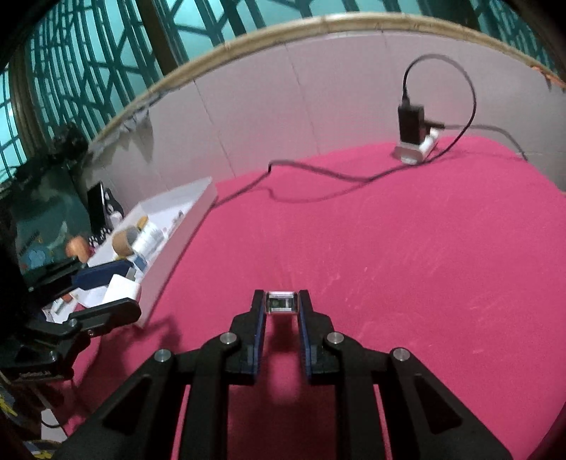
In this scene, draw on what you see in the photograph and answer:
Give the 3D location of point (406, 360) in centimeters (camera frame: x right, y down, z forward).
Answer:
(4.6, 4.4, 6.1)

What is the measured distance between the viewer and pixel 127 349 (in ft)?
0.653

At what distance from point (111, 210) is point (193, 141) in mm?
334

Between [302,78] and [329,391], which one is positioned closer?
[329,391]

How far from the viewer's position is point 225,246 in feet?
0.957

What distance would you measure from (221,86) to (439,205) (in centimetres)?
43.0

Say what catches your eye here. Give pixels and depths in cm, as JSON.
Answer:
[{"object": "adapter", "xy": [122, 289], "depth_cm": 12.2}, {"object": "box", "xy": [188, 226], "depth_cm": 32.2}, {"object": "slim red lighter-like stick", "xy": [280, 303], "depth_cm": 11.5}]

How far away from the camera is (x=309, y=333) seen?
0.278 ft

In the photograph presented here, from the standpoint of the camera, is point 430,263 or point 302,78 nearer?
point 430,263

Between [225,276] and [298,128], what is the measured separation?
32.1 cm

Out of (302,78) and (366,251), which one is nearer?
(366,251)

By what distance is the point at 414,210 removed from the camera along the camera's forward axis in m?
0.226

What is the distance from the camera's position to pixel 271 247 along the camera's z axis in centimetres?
26.0

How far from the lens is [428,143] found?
11.42 inches

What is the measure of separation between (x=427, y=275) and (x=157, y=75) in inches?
33.33

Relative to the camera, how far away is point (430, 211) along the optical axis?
0.214m

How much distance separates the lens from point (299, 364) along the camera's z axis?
0.148m

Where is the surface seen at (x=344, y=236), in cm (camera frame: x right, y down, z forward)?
(7.0, -0.3, 23.5)
